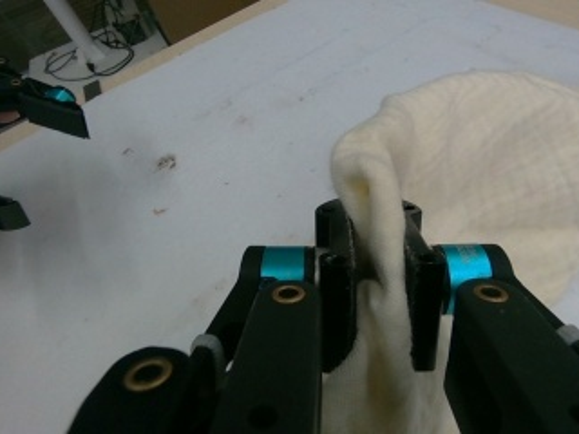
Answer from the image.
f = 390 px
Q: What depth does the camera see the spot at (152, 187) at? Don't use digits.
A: thirty-two centimetres
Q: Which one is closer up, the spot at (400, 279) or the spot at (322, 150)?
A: the spot at (400, 279)
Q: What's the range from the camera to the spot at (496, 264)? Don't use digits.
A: eight centimetres
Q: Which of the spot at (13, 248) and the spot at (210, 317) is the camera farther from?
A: the spot at (13, 248)
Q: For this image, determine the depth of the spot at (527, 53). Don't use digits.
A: twenty-nine centimetres
